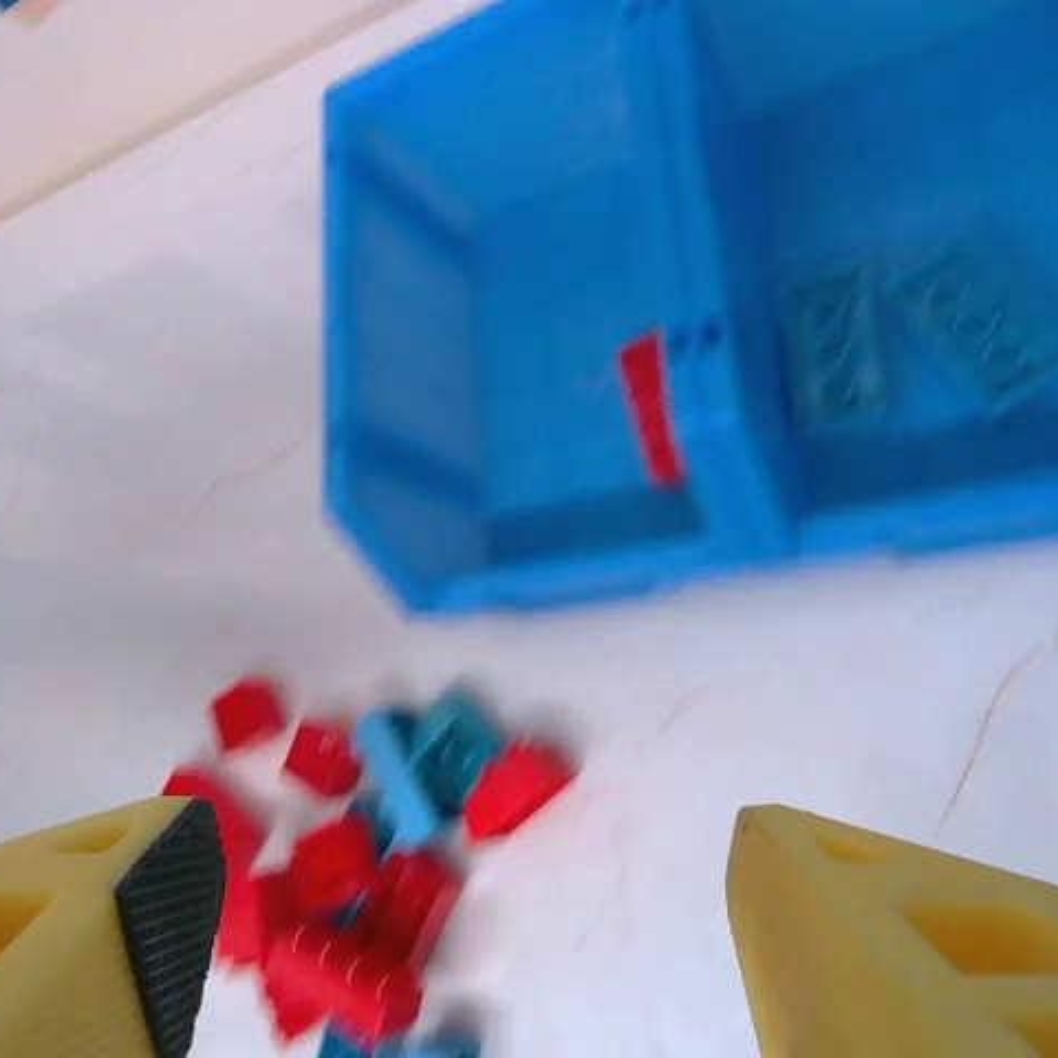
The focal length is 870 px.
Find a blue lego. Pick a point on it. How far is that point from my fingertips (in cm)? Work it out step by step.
Where the fingertips would meet: pixel (471, 839), depth: about 9.4 cm
Blue lego: pixel (406, 803), depth: about 39.0 cm
Forward = object depth - fingertip depth = 39.0 - 9.4 = 29.6 cm
Right of the fingertips: about -2.5 cm
Down from the fingertips: about 9.0 cm
Total distance = sqrt(forward^2 + right^2 + down^2) = sqrt(29.6^2 + (-2.5)^2 + 9.0^2) = 31.0 cm
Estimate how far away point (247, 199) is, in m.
0.581
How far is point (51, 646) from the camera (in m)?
0.596
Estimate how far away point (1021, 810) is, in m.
0.298
